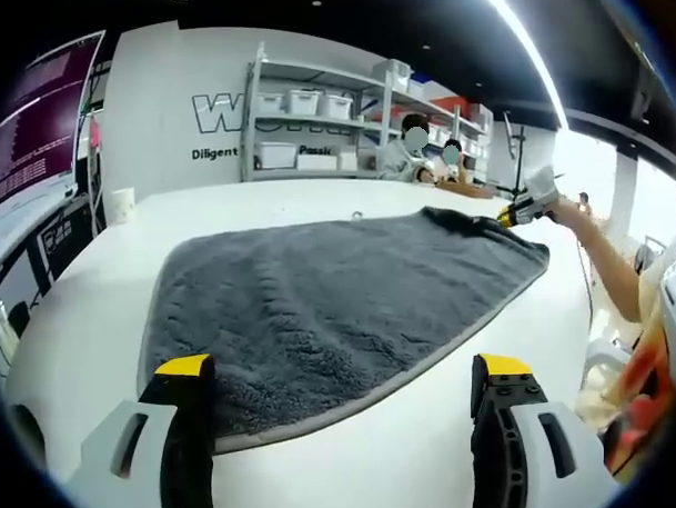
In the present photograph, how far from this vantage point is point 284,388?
12.4 cm

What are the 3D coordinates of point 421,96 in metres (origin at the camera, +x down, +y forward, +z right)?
(-2.164, 2.545, 1.130)

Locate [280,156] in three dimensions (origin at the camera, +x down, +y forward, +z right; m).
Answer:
(-1.005, 2.226, -0.597)

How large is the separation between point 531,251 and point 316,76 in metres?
2.620

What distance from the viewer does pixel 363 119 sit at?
2536 millimetres

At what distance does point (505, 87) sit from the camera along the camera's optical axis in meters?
2.557

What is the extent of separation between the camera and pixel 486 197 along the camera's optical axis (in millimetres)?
1269

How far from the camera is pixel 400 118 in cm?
271.1

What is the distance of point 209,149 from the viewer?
2.114 m

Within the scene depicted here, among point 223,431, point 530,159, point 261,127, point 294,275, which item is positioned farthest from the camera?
point 530,159

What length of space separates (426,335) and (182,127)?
2.790 metres

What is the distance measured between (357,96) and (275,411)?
3.362 m

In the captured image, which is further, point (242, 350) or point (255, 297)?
point (255, 297)

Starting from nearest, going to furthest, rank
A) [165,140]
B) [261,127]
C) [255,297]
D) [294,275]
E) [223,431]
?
[223,431]
[255,297]
[294,275]
[165,140]
[261,127]

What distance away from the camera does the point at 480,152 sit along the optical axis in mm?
3616

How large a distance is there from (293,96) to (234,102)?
0.792 m

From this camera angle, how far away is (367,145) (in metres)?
3.015

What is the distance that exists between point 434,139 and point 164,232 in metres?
3.478

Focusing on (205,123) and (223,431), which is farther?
(205,123)

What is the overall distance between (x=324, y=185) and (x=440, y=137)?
2.918 m

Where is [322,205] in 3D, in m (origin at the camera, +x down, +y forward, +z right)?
(-0.127, 0.602, -0.041)

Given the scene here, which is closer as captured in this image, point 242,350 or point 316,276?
point 242,350

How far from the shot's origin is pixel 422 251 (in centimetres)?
34.0
